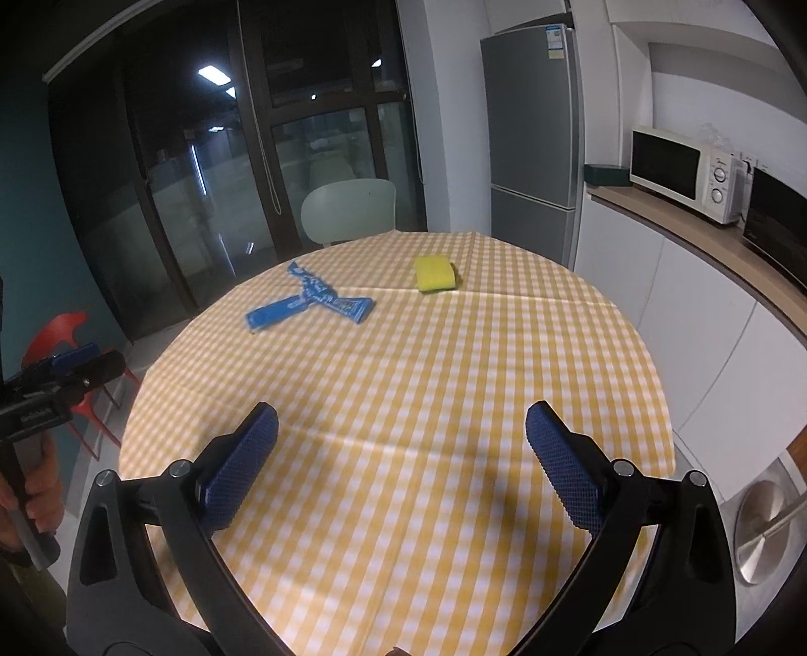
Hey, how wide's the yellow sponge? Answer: A gripper closing on the yellow sponge needs an opening of about 5.8 cm.
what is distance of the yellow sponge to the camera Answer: The camera sees the yellow sponge at a depth of 48.2 cm.
